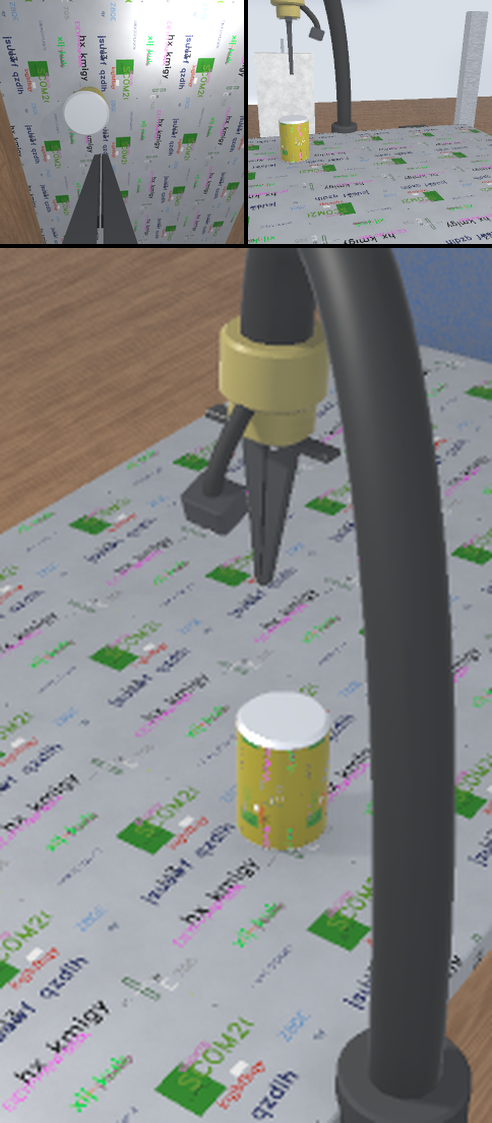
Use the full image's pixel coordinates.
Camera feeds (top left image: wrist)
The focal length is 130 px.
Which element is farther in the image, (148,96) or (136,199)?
(136,199)

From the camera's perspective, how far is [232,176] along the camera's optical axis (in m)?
0.460

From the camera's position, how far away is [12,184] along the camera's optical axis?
4.025 feet

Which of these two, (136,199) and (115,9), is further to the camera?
(136,199)

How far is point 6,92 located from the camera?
252 mm

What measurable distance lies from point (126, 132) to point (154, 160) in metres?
0.124

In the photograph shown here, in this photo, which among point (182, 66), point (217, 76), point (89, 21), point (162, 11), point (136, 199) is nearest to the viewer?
point (89, 21)

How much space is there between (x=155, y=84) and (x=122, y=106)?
9.2 centimetres

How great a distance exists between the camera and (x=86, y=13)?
239 mm

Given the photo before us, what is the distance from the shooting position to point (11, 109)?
0.265 m

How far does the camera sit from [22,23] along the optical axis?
22.2 centimetres

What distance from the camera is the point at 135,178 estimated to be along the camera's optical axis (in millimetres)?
394

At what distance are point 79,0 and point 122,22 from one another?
0.089m

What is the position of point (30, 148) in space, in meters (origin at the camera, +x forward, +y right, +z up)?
(0.303, -0.237, -0.069)

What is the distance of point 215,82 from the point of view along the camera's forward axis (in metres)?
0.338

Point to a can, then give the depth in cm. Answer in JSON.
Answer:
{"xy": [86, 111], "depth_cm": 19.1}

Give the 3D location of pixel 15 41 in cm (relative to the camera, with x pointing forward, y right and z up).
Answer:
(22.8, -21.1, 16.0)

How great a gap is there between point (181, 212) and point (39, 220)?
0.487 meters
